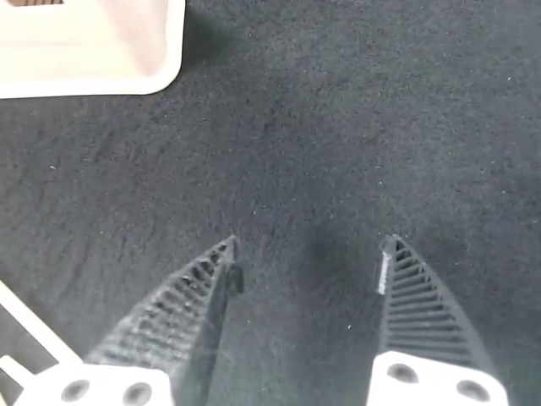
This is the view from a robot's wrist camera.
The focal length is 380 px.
Q: Seen from the camera, which is farther off, the point at 230,282 or the point at 342,112?
(A) the point at 342,112 (B) the point at 230,282
A: A
